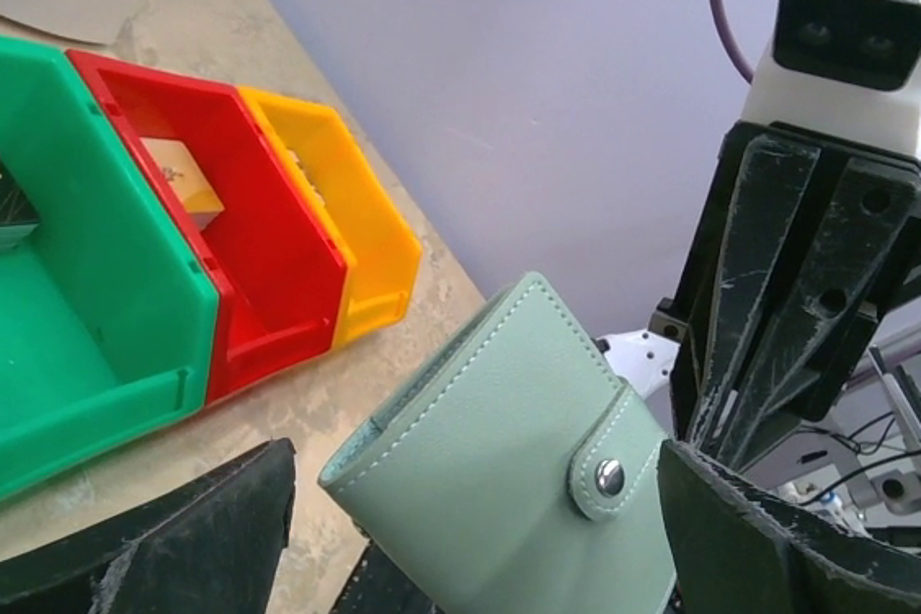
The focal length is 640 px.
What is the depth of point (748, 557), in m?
0.09
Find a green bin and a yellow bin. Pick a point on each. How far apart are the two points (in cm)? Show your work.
Green bin: at (97, 312), depth ≈ 32.1 cm
Yellow bin: at (332, 173), depth ≈ 53.1 cm
Gap in the image plane ≈ 14.2 cm
Depth gap = 53.1 - 32.1 = 21.0 cm
Total distance = sqrt(gap in the image plane^2 + depth gap^2) = sqrt(14.2^2 + 21.0^2) = 25.4 cm
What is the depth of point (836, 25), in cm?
18.2
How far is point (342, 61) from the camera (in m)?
0.75
